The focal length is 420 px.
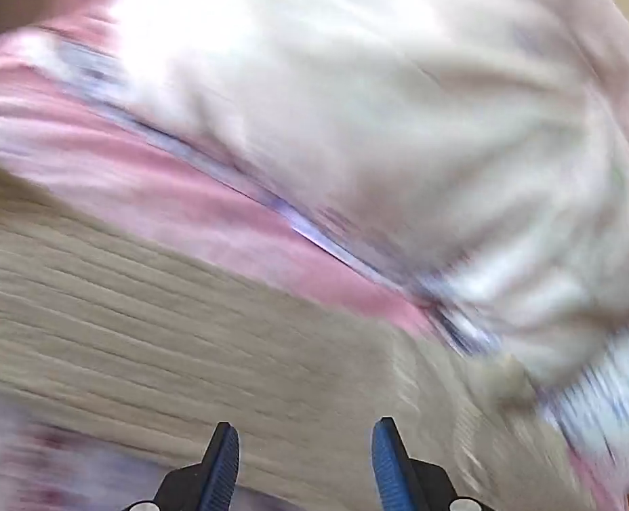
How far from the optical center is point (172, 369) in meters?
0.19

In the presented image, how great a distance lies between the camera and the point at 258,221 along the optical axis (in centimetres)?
30.1

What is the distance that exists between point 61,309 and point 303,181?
165mm

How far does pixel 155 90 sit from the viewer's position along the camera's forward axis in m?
0.25

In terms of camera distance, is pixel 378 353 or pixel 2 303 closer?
pixel 2 303

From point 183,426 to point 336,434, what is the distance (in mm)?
94

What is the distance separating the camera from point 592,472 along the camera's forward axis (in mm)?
448

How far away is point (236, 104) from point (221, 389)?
0.17 meters

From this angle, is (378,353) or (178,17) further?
(378,353)

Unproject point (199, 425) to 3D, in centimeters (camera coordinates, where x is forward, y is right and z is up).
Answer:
(17.9, -5.4, -7.8)

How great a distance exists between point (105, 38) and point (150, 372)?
11.21 inches

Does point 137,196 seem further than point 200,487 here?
Yes

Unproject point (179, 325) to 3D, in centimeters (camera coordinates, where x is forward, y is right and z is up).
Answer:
(20.7, -7.0, -3.5)

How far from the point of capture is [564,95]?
24.4 cm

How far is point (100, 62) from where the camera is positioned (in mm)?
268

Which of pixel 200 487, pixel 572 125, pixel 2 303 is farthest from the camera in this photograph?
pixel 572 125

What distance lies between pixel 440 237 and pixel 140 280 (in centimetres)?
19.8

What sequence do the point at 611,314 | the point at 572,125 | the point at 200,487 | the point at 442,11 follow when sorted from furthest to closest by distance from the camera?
the point at 611,314, the point at 572,125, the point at 442,11, the point at 200,487

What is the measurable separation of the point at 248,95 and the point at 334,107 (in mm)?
52

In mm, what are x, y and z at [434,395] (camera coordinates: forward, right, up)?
(294, 92, -103)

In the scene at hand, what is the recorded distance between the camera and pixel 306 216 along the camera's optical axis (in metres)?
0.31

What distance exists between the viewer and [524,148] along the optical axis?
0.25 m

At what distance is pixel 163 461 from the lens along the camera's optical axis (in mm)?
157
